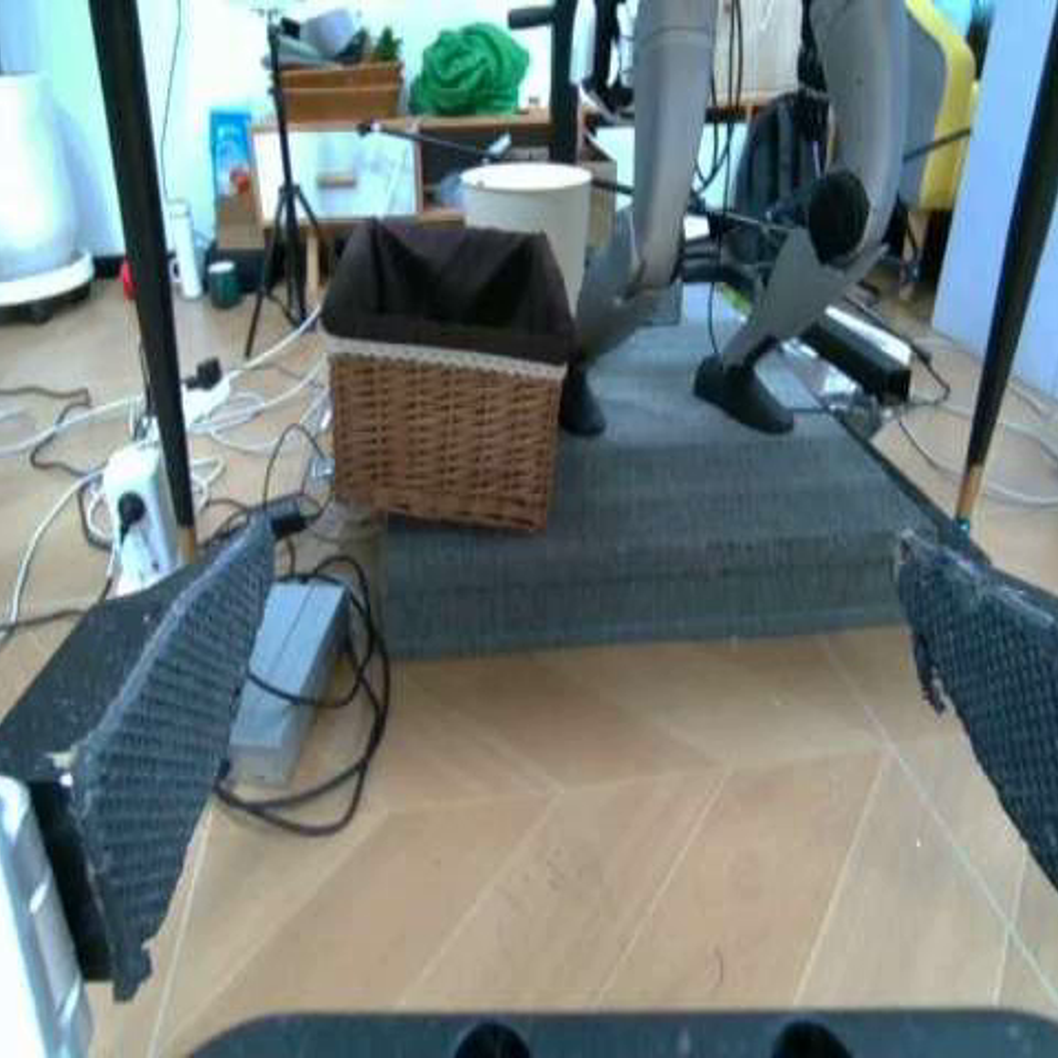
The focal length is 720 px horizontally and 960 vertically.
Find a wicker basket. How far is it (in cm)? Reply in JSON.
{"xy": [446, 430], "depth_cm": 94.2}
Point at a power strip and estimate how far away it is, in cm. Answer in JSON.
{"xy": [303, 622], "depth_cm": 97.4}
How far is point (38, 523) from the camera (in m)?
1.27
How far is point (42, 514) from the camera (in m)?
1.30
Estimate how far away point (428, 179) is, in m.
2.25
